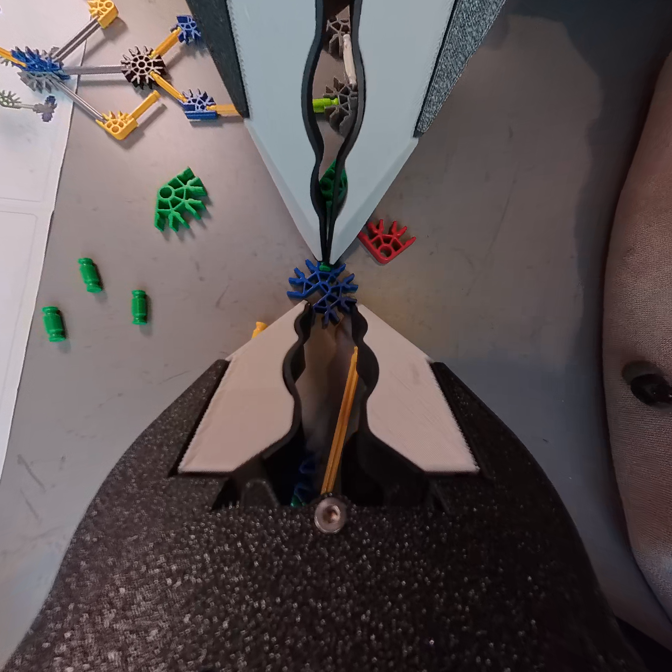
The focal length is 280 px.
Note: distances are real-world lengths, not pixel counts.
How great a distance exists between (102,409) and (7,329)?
0.207 ft

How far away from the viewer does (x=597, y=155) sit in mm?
176

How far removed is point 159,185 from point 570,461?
10.72 inches

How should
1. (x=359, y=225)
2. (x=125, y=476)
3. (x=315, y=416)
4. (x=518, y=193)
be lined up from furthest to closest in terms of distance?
(x=518, y=193), (x=315, y=416), (x=359, y=225), (x=125, y=476)

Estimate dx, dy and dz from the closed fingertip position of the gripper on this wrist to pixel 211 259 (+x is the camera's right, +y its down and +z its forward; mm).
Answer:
(-68, -27, 2)

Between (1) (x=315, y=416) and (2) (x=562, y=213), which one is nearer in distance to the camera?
(1) (x=315, y=416)

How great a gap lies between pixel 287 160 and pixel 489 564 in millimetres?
127

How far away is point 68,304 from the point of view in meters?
0.147

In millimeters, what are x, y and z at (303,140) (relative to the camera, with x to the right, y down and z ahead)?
(-11, -70, 101)

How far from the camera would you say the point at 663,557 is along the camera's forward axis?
0.413 feet

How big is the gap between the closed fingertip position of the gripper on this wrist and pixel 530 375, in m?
0.115

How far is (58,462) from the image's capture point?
13.7cm

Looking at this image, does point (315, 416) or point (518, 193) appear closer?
point (315, 416)

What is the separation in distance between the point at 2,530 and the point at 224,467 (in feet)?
0.526

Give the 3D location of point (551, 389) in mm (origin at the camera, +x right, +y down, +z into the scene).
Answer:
(121, 30, 158)

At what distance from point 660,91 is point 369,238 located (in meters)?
0.187

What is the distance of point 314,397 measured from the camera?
0.491 feet

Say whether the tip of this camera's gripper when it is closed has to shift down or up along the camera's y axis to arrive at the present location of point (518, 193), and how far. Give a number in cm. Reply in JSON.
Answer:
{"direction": "up", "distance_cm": 7.2}

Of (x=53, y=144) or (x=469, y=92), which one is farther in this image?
(x=469, y=92)

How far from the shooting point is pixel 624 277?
5.72 inches

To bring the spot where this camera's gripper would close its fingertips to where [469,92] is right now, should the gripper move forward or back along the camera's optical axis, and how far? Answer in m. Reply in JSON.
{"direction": "forward", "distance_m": 0.023}

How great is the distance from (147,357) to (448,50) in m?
0.173

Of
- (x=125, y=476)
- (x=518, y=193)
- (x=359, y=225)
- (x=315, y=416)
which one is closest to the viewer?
(x=125, y=476)

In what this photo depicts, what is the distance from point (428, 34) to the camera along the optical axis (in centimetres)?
7.9

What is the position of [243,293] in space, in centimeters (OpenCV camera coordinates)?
(-5.0, -2.3, 15.4)

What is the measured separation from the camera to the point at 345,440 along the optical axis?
0.148m

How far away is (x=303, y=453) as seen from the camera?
146mm
